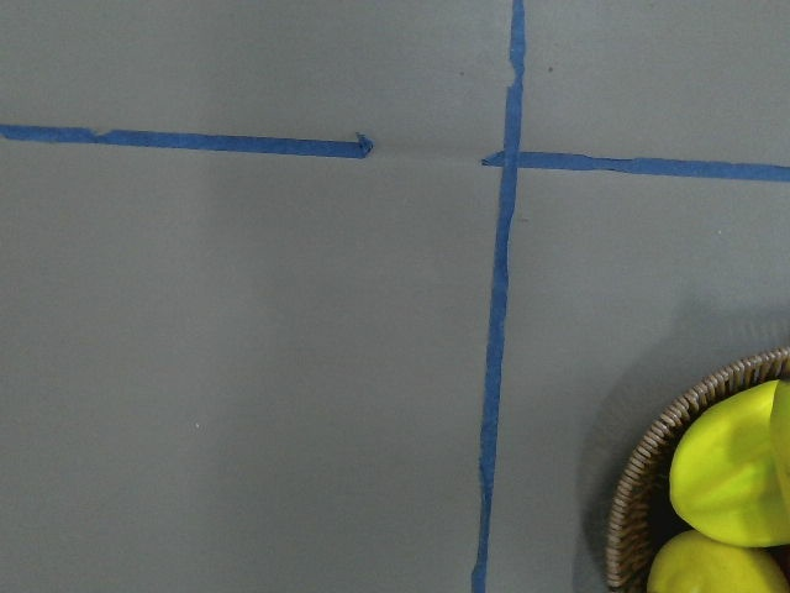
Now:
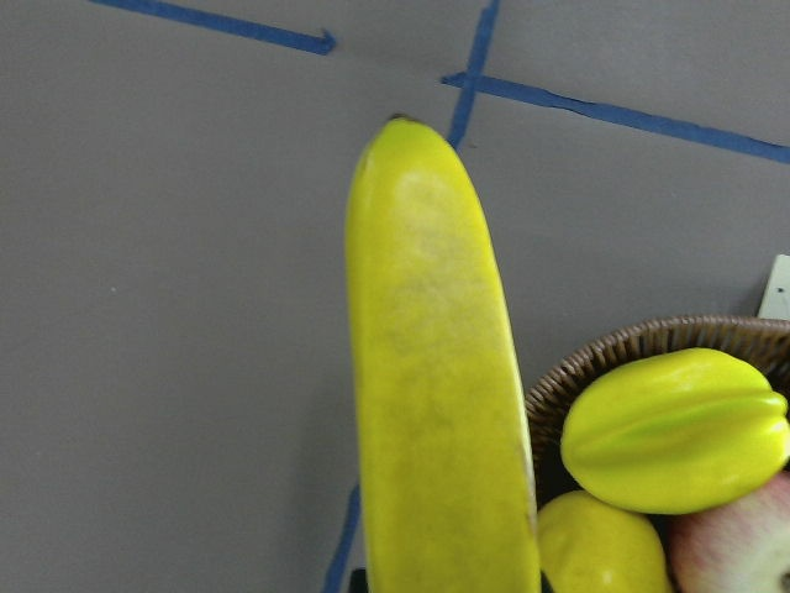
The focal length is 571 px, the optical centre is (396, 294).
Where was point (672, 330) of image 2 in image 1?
[754, 368]
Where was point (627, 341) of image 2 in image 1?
[717, 386]
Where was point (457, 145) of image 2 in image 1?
[509, 222]
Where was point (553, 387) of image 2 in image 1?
[657, 442]
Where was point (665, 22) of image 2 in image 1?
[681, 72]
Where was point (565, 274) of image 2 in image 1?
[634, 324]
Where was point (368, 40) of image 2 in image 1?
[404, 136]
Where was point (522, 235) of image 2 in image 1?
[587, 295]
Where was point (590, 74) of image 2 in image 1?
[621, 133]
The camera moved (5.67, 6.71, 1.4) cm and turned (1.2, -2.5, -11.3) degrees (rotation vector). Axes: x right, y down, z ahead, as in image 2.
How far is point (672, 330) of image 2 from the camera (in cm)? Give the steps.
In image 1: (754, 368)
Lens distortion: small
Without the rotation = (754, 368) rotated by (-1.2, 2.5, 11.3) degrees = (768, 456)
Parallax in y = 456 - 330 = 126 px
Pixels from centre = 456 - 294 = 162 px
Depth = (focal length × move down - pixels from centre × move ahead) / parallax = (571 × 6.71 - 162 × 1.4) / 126 = (3831.41 - 226.8) / 126 = 3604.61 / 126 = 28.6 cm
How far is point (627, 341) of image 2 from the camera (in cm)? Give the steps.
In image 1: (717, 386)
Lens distortion: small
Without the rotation = (717, 386) rotated by (-1.2, 2.5, 11.3) degrees = (726, 466)
Parallax in y = 466 - 341 = 125 px
Pixels from centre = 466 - 294 = 172 px
Depth = (focal length × move down - pixels from centre × move ahead) / parallax = (571 × 6.71 - 172 × 1.4) / 125 = (3831.41 - 240.8) / 125 = 3590.61 / 125 = 28.7 cm
